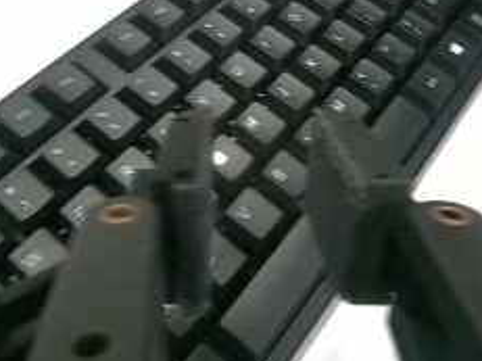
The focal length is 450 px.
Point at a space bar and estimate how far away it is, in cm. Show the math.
Pixel: (255, 320)
Edges: (255, 277), (298, 310)
Span in the image = sqrt((298 - 255)**2 + (310 - 277)**2) = 54 px
Real span ~ 1.6 cm
Depth = focal length * real span / span in the image = 450 * 1.6 / 54 = 13.3 cm
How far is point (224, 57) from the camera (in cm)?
17.3
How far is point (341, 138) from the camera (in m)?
0.099
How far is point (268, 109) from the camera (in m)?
0.164
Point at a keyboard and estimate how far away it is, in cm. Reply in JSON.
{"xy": [353, 28], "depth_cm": 18.6}
